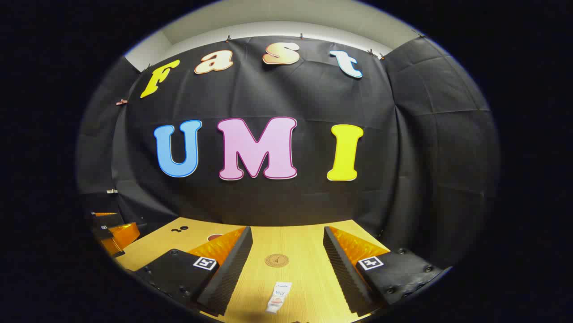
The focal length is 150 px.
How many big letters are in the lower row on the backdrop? There are three letters in the lower row.
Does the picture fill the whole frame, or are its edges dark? The edges are dark.
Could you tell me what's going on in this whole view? A wide-angle camera looks out over two gripper fingers toward a light wooden table with a few small items on it. Behind the table hangs a black cloth with colourful letters spelling "Fast UMI".
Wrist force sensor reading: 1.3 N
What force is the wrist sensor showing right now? The wrist force sensor reads 1.3 N.
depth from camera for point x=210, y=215 68.8 centimeters
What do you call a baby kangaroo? A joey.
